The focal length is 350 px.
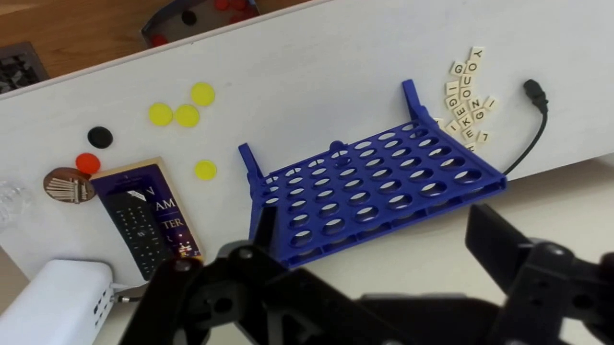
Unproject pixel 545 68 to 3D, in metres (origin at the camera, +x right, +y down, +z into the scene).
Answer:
(0.359, -0.162, 0.534)

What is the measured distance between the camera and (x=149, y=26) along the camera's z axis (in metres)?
0.812

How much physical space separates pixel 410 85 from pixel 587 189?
15.12 inches

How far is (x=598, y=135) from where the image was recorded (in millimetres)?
593

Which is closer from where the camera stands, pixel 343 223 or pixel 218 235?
pixel 343 223

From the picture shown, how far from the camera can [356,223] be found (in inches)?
13.46

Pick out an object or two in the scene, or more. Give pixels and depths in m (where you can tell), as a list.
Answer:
- cable [537, 95]
- gameboard [379, 199]: 0.362 m

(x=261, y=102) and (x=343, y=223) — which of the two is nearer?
(x=343, y=223)

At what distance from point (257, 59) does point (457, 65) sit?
0.961 feet

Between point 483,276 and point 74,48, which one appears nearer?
point 483,276

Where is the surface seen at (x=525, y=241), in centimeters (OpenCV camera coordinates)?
(7.8, 2.4, 12.7)

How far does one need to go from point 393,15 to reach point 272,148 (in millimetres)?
257

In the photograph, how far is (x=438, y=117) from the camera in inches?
21.74

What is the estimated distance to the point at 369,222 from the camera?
338 mm

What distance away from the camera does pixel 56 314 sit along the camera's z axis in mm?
494

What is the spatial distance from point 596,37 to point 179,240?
2.319ft

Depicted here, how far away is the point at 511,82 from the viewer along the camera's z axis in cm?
53.9

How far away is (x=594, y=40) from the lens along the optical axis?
52.3 centimetres
